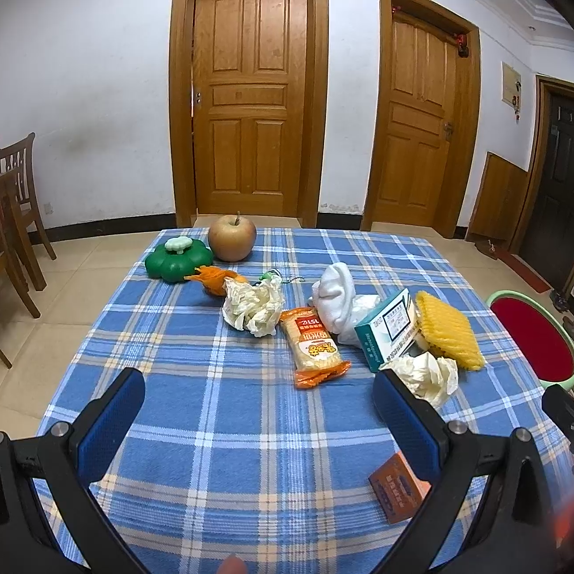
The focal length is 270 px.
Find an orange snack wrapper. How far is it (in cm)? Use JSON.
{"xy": [316, 355], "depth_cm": 22.5}
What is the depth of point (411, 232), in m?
2.000
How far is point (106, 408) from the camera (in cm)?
7.2
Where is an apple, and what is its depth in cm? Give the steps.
Position in the image: (233, 234)
Edge pixels: (213, 253), (251, 222)
Apparent size = sqrt((251 - 213)**2 + (253 - 222)**2) = 49 px
Actual size ~ 7.0 cm
Distance = focal length * actual size / apparent size = 270 * 7.0 / 49 = 38.6 cm
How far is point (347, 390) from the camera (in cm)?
21.7
